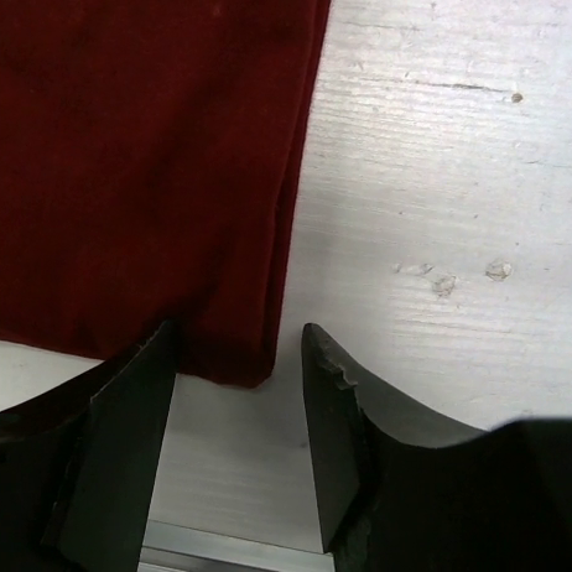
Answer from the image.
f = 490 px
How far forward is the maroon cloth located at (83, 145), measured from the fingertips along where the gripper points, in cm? 4.1 centimeters along the approach axis.
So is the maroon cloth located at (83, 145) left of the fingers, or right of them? Hmm, left.
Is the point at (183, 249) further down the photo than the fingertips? No.
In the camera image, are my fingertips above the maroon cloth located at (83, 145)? No.
